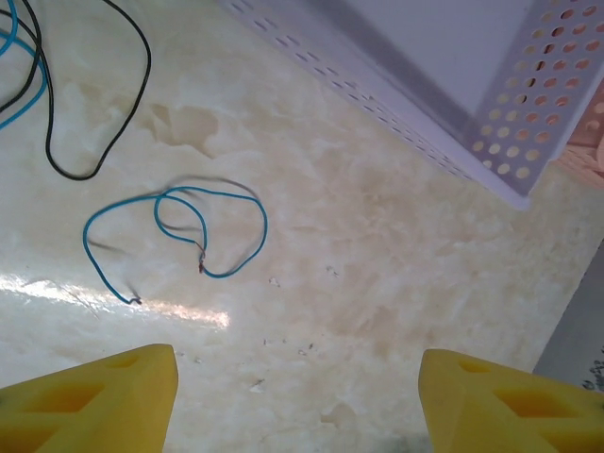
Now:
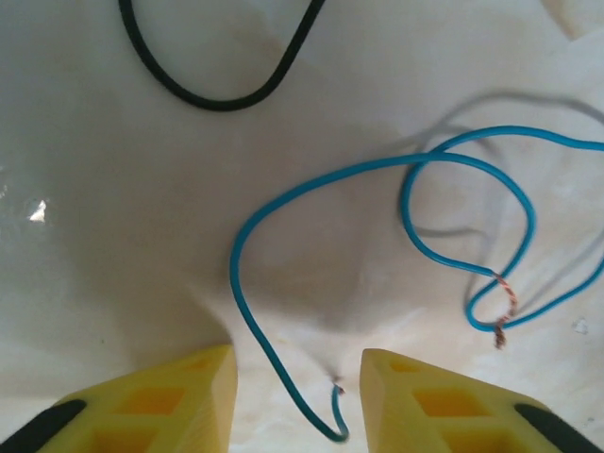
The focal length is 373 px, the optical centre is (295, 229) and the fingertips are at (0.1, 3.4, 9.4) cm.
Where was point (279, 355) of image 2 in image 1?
[107, 278]
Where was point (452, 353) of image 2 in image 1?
[201, 290]
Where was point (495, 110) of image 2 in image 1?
[188, 181]
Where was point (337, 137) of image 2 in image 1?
[124, 189]
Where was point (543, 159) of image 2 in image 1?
[216, 200]
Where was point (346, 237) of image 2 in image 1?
[133, 227]
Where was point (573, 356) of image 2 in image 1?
[278, 299]
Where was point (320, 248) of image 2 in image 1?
[122, 231]
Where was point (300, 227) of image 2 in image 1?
[112, 222]
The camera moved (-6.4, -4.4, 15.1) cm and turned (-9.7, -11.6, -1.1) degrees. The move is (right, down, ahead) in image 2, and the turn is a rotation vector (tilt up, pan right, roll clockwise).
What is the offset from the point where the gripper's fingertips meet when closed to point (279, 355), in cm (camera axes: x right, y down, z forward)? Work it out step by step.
In image 1: (107, 278)
Lens distortion: small
With the camera's turn undone = (107, 278) rotated by (9.7, 11.6, 1.1) degrees = (195, 210)
Parallax in y = 210 - 355 = -145 px
Pixels from centre = 210 - 229 = -19 px
Depth = (focal length * move down - pixels from centre * move ahead) / parallax = (373 * (-4.4) - (-19) * 15.1) / (-145) = (-1641.2 - (-286.9)) / (-145) = -1354.3 / (-145) = 9.3 cm
Right of the camera = (x - centre x) * depth / focal length = (279 - 295) * 9.3 / 373 = -0.4 cm
Down from the camera = (y - centre y) * depth / focal length = (355 - 229) * 9.3 / 373 = 3.1 cm
From the fingertips = (right, down, depth) - fingertips = (-0.4, 3.1, 9.3) - (0.1, 3.4, 9.4) = (-0.5, -0.3, -0.1) cm
Between the fingers? yes
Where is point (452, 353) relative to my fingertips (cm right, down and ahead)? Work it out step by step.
In image 1: (201, 290)
Lens distortion: small
With the camera's turn undone = (201, 290) rotated by (9.7, 11.6, 1.1) degrees = (279, 224)
Parallax in x = 279 - 452 = -173 px
Pixels from centre = 279 - 295 = -16 px
Depth = (focal length * move right - pixels from centre * move ahead) / parallax = (373 * (-6.4) - (-16) * 15.1) / (-173) = (-2387.2 - (-241.6)) / (-173) = -2145.6 / (-173) = 12.4 cm
Right of the camera = (x - centre x) * depth / focal length = (452 - 295) * 12.4 / 373 = 5.2 cm
Down from the camera = (y - centre y) * depth / focal length = (353 - 229) * 12.4 / 373 = 4.1 cm
From the fingertips = (right, down, depth) - fingertips = (5.2, 4.1, 12.4) - (0.1, 3.4, 9.4) = (5.1, 0.7, 3.0) cm
Between the fingers? no
